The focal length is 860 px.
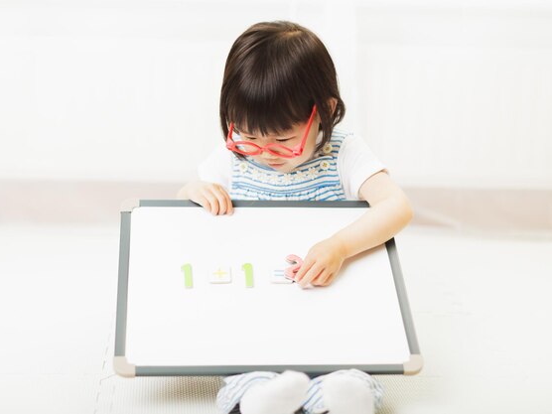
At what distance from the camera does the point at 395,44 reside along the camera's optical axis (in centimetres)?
199

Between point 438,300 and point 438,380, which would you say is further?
point 438,300

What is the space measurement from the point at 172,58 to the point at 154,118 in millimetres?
144

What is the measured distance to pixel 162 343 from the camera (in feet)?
3.90

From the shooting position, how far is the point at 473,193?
6.47 ft

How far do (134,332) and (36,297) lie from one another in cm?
41

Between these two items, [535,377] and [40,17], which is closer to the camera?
[535,377]

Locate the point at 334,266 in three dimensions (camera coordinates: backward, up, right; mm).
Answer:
(-1264, -87, 85)

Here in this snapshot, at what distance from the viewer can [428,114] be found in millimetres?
2013

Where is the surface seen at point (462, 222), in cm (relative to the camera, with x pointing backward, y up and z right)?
(-188, -3, 40)

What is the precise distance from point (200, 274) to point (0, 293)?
1.53ft

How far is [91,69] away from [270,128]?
0.85m

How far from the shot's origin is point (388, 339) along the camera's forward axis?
47.8 inches

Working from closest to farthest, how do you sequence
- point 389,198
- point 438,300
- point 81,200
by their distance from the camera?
point 389,198, point 438,300, point 81,200

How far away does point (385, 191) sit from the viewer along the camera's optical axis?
136 centimetres

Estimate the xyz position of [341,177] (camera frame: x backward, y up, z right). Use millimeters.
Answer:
(-1446, 50, 109)

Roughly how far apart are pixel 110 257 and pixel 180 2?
2.16ft

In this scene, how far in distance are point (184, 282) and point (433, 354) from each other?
44 centimetres

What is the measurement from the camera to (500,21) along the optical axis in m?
2.05

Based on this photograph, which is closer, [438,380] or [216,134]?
[438,380]

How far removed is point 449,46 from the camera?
2027 millimetres

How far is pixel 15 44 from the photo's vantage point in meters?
1.96

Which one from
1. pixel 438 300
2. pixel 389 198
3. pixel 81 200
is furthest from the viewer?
pixel 81 200
